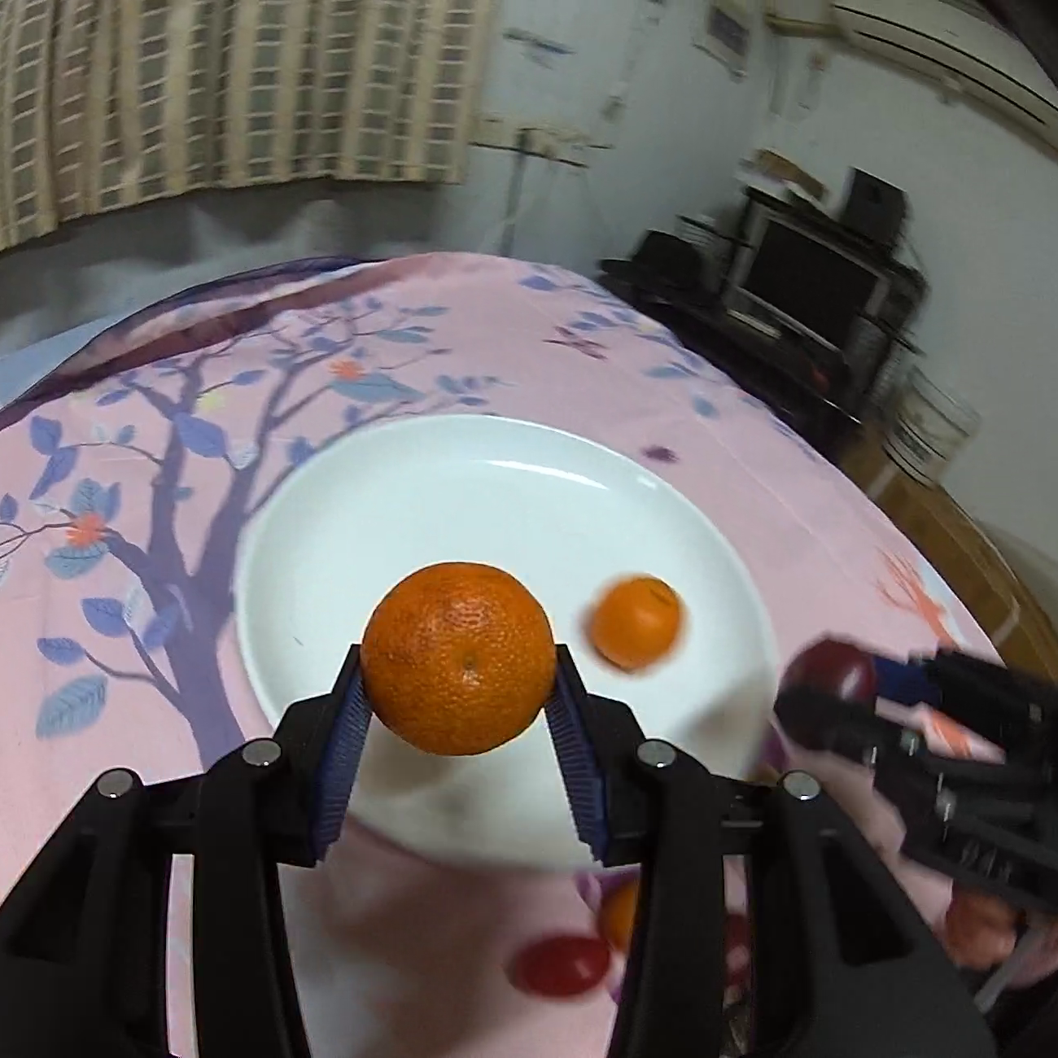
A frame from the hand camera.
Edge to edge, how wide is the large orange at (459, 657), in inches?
1.6 in

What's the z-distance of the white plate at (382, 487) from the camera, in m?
0.272 m

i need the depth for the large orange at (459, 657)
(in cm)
9.5 cm

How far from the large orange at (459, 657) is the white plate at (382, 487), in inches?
7.4 in

